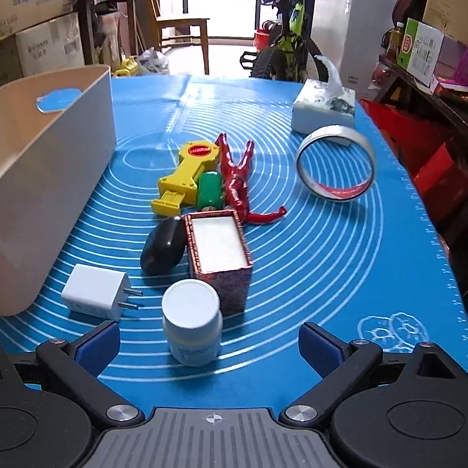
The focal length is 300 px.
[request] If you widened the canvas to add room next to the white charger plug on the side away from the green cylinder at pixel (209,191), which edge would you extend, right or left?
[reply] Left.
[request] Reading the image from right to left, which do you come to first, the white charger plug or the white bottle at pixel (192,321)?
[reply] The white bottle.
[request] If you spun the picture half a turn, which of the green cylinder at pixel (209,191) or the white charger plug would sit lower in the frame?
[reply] The green cylinder.
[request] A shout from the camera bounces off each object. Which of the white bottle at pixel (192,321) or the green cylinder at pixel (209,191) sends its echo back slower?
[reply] The green cylinder.
